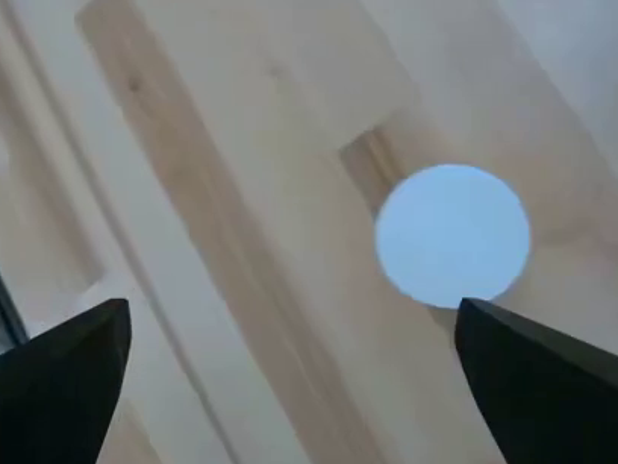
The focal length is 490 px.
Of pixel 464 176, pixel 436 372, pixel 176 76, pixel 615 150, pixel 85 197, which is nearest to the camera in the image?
pixel 464 176

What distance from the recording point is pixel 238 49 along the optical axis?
0.784 ft

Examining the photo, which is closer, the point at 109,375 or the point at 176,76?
the point at 109,375

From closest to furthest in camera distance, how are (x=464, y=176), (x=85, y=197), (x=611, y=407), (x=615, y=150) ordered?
(x=611, y=407) < (x=464, y=176) < (x=615, y=150) < (x=85, y=197)

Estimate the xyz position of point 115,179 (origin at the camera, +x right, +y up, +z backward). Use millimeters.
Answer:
(-111, 30, -270)

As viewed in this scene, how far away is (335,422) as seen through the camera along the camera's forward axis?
243mm

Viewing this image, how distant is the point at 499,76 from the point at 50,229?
0.849 ft

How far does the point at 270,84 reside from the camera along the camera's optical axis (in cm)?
23.6

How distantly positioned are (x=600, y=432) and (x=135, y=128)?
24.9 centimetres

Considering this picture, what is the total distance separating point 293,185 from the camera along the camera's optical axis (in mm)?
238

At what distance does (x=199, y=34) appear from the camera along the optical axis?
0.803 ft

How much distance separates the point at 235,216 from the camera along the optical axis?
249mm

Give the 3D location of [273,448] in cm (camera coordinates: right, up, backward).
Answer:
(-1.9, -11.4, -25.6)

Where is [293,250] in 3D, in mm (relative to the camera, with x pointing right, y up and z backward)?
(-9, -9, -241)

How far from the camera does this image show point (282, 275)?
244 mm

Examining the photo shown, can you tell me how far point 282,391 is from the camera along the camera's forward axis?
25.1 cm

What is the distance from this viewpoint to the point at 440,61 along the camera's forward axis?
0.697 ft

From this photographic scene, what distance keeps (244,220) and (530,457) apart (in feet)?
0.59

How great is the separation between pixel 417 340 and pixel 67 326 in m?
0.17

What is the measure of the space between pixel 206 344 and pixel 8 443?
208 millimetres

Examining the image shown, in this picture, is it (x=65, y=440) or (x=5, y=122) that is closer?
(x=65, y=440)

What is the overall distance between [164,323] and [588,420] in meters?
0.23
